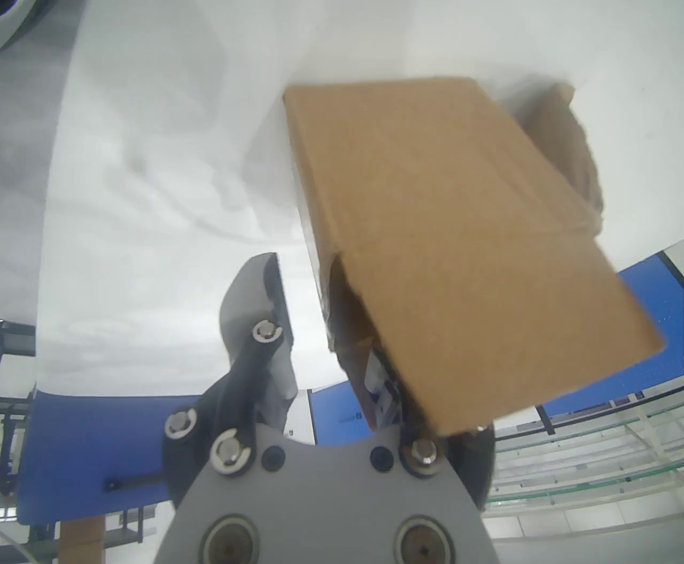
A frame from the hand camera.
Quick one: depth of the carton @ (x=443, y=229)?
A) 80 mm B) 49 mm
A)

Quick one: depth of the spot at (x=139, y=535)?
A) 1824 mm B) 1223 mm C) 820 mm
B)

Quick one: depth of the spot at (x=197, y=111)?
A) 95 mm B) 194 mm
A)

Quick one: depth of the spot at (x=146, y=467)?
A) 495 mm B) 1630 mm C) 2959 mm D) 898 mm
A)

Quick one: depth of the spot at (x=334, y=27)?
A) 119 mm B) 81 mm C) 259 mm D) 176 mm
B)

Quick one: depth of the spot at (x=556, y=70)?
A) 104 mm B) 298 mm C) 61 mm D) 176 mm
A)

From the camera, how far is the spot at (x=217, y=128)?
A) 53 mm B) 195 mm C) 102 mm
C)

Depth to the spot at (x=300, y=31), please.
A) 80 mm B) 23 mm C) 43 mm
A)

